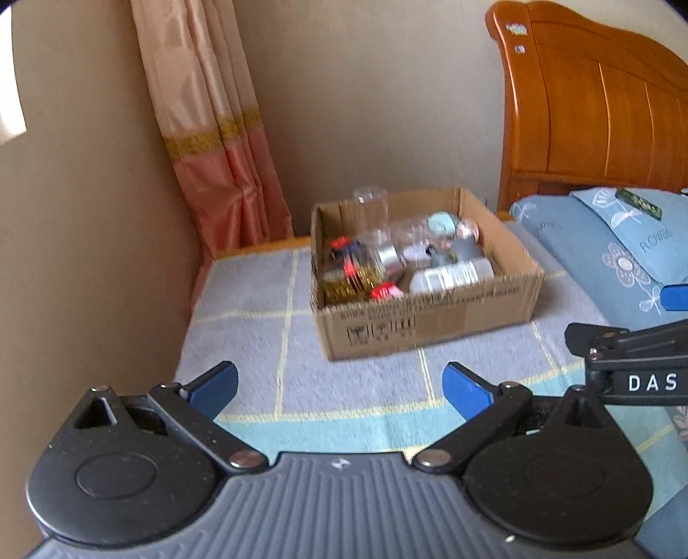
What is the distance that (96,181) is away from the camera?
42.8 centimetres

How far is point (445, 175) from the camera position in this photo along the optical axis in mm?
984

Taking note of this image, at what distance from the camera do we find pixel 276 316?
0.407 m

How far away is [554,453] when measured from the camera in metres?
0.053

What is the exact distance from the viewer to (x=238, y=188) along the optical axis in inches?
27.75

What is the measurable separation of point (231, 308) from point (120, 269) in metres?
0.285

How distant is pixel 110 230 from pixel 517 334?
26.32 inches

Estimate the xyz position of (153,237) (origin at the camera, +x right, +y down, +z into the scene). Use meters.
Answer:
(-0.408, -0.112, 0.610)

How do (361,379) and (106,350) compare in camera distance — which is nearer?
(361,379)

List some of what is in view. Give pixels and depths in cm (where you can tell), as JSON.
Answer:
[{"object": "wooden headboard", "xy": [602, 108]}, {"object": "red lid", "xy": [387, 291]}, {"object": "white labelled bottle", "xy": [449, 275], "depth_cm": 31.3}, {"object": "open cardboard box", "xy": [430, 327], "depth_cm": 32.3}, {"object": "curtain", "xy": [215, 129], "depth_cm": 58.5}]

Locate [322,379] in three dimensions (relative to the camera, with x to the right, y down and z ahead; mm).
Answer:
(-19, 95, 328)

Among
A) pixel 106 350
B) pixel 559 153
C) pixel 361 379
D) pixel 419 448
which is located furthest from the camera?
pixel 559 153

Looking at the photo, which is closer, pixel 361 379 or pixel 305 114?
pixel 361 379

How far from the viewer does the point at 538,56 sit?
590 millimetres

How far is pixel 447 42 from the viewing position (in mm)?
703

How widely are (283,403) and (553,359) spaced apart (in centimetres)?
30.2

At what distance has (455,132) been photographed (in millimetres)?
888

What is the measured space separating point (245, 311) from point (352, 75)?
77.4 centimetres
